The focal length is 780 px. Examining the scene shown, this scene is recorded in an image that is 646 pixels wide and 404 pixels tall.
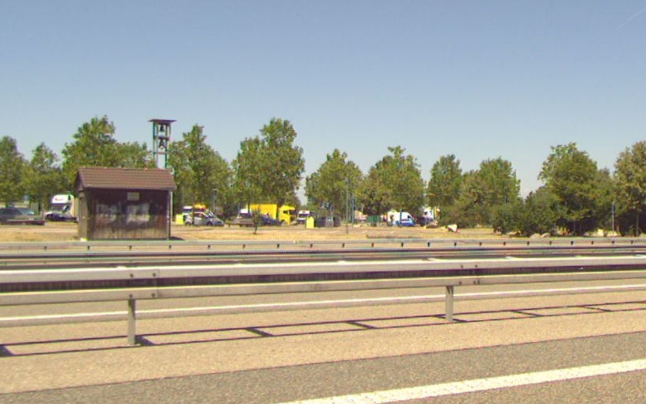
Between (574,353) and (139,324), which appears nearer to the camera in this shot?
(574,353)

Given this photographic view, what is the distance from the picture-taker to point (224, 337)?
8349mm

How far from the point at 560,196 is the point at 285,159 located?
25.6m

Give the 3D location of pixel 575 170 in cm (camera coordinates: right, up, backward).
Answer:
(1933, 227, -5835)

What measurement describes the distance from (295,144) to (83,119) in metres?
18.8

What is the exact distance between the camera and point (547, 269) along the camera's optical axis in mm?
10230

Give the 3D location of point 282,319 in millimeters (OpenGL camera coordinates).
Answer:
(-496, -1414, -9796)

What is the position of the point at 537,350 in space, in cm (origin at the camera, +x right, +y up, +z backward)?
(216, -143, -773)

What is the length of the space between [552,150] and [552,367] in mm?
67301

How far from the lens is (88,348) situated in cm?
778

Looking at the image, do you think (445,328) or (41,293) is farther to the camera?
(445,328)

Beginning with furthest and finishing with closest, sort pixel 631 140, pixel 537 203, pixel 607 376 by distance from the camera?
pixel 631 140, pixel 537 203, pixel 607 376

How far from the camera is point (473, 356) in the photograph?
730 cm

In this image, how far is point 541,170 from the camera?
69.6 meters

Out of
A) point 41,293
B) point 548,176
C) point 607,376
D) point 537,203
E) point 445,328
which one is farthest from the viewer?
point 548,176

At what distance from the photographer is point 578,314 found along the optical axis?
10196 millimetres

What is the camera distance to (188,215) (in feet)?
250

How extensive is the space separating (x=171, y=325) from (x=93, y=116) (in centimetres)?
5987

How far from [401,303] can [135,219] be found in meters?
32.6

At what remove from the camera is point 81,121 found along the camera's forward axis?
65994 millimetres

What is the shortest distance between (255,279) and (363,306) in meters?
3.13

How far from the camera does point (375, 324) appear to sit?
952 cm
